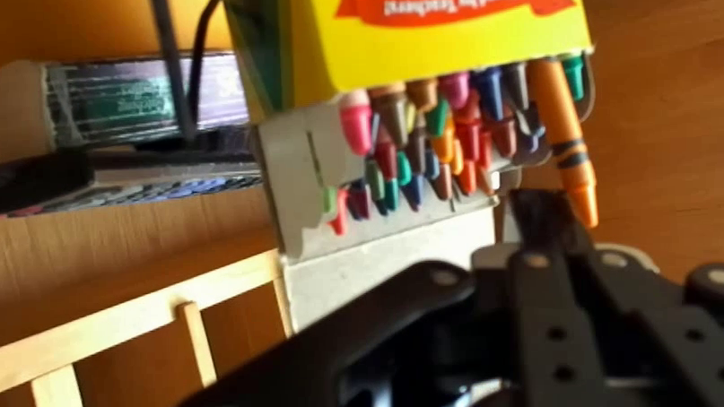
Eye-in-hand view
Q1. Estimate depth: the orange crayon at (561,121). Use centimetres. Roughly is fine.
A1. 15 centimetres

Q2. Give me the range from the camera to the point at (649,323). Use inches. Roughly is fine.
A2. 4 inches

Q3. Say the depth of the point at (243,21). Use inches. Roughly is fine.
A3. 6 inches

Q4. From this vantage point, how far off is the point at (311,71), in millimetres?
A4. 135 millimetres

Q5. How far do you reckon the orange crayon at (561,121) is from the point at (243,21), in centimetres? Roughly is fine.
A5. 8 centimetres

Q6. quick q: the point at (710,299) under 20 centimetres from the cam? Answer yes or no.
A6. yes

